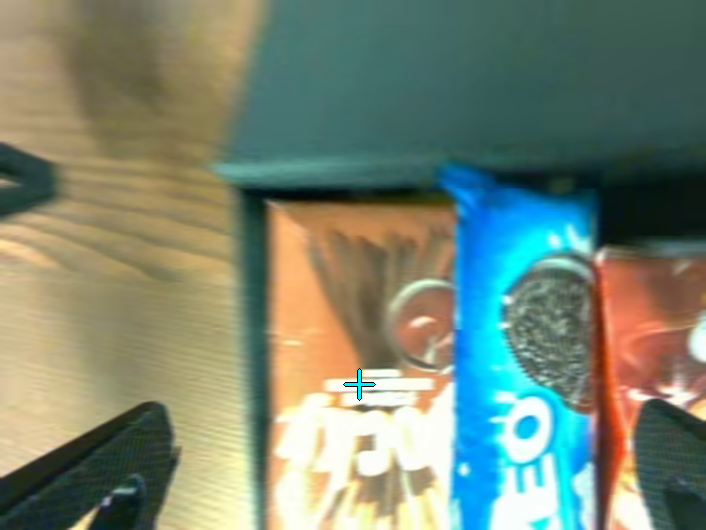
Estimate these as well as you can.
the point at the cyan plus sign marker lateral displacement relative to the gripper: Left: 1.4cm
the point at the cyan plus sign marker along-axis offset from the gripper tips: 6.4cm
